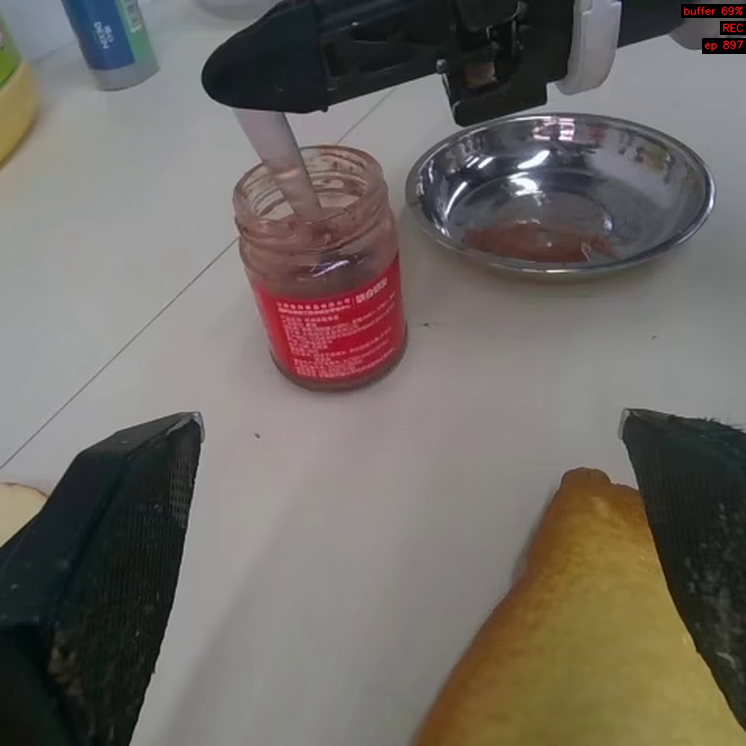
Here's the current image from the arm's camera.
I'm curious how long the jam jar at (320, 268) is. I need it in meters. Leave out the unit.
0.091
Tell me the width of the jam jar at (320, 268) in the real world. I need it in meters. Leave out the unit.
0.054
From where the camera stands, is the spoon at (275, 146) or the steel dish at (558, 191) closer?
spoon
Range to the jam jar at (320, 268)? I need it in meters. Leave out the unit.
0.205
